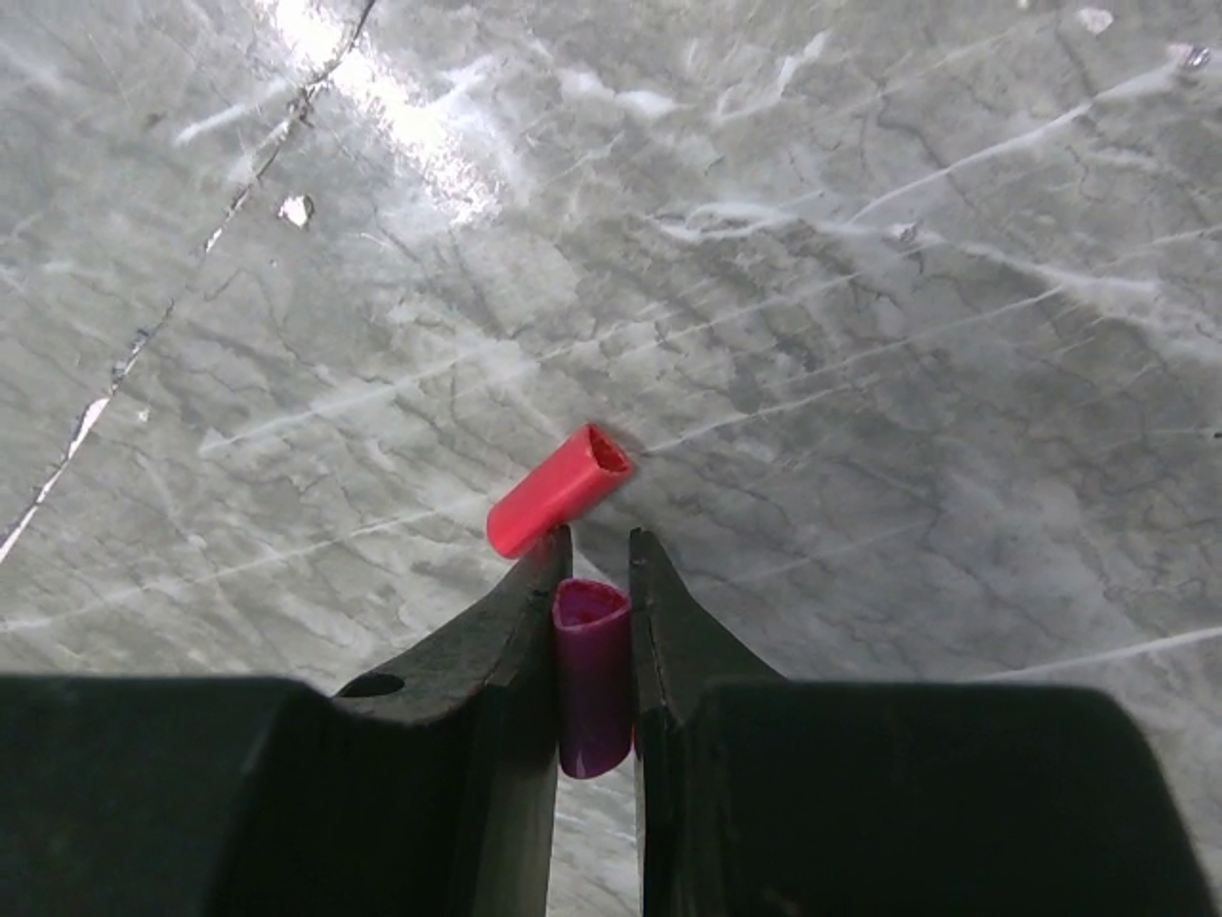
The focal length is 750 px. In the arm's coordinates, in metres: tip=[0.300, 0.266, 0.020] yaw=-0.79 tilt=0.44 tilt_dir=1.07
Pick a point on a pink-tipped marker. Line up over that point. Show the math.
Pink-tipped marker: at (587, 610)
Spot straight below the gripper: (604, 529)
Gap right in the image ≈ 0.005 m, after correcting for the viewing angle (in raw pixels, the point is left of the landing spot)
Gap up in the image ≈ 0.011 m, after correcting for the viewing angle (in raw pixels, the point is below the landing spot)
Image right, in the arm's axes = (cos(yaw), sin(yaw)) = (cos(-0.79), sin(-0.79)) = (0.704, -0.710)
Image up, in the arm's axes = (-sin(yaw), cos(yaw)) = (0.710, 0.704)
Move = gap right * image right + gap up * image up = 0.005 * (0.704, -0.710) + 0.011 * (0.710, 0.704) = (0.011, 0.004) m
Goal = tip + move = (0.300, 0.266) + (0.011, 0.004) = (0.311, 0.270) m
Length of the move = sqrt(0.011^2 + 0.004^2) = 0.012 m
Lined up before moving (within 0.02 m)? 0.012 < 0.02, so yes
